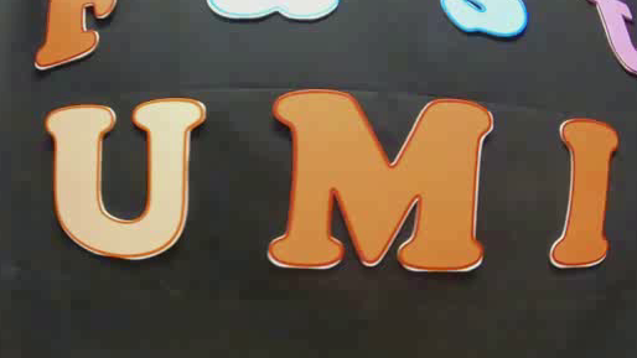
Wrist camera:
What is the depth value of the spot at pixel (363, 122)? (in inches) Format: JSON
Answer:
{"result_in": 24.5}
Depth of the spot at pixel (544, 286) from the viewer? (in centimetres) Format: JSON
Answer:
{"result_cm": 63.1}
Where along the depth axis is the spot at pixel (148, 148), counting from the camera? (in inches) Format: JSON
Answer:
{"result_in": 24.7}
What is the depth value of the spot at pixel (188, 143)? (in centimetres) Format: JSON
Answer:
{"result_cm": 62.5}
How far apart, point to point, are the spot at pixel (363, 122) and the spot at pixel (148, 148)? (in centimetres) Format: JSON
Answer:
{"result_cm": 36.3}
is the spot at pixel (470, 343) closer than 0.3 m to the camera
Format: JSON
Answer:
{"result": false}
